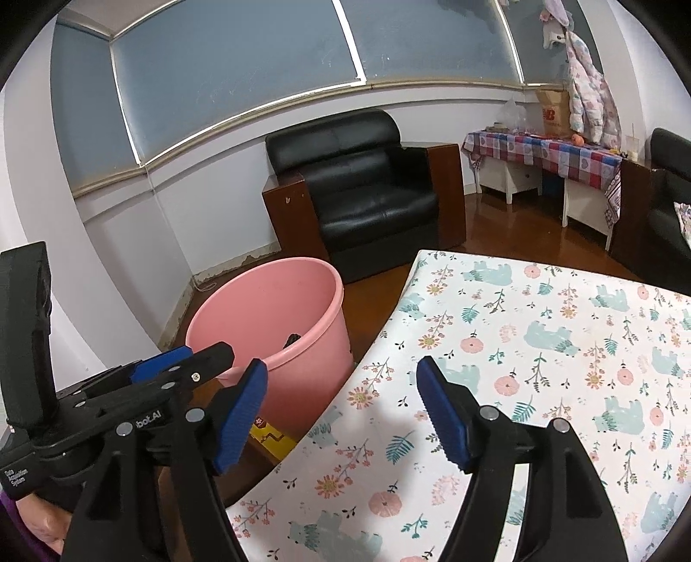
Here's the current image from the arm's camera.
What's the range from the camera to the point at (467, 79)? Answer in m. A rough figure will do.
The point at (467, 79) sits about 1.37 m away.
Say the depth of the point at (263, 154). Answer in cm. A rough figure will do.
Estimated at 147 cm.
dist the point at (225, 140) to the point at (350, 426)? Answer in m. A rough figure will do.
Straight line: 1.72 m.
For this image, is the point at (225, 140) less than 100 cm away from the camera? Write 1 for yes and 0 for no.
0
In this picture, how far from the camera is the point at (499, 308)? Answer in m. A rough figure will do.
0.26 m.
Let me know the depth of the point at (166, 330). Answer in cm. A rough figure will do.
The point at (166, 330) sits about 126 cm away.
